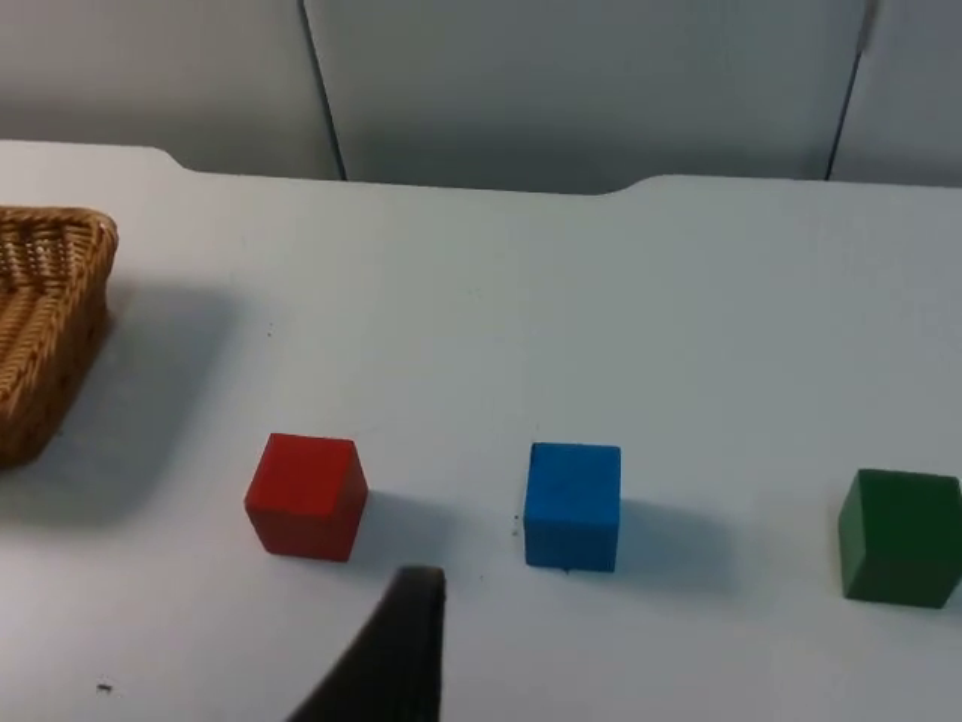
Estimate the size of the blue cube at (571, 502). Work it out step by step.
Real span ≈ 6.9 cm
Opposite edges: (568, 569), (574, 444)
Span in pixels = √((574 - 568)² + (569 - 444)²) = 125 px
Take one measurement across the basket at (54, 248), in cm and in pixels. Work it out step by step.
Real span ≈ 15.4 cm
Opposite edges: (58, 208), (58, 426)
Span in pixels = 426 - 208 = 218 px
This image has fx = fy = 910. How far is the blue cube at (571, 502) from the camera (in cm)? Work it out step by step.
Distance = focal length · real span / span in pixels = 910 · 6.9 / 125 = 50.2 cm
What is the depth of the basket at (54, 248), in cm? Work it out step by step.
Distance = focal length · real span / span in pixels = 910 · 15.4 / 218 = 64.3 cm
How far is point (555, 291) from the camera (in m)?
0.646
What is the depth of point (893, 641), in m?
0.466
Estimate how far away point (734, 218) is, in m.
0.678
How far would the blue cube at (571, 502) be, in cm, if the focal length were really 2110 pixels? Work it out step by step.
Distance = focal length · real span / span in pixels = 2110 · 6.9 / 125 = 116.5 cm
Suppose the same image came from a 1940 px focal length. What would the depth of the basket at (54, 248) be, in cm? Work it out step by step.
Distance = focal length · real span / span in pixels = 1940 · 15.4 / 218 = 137.0 cm
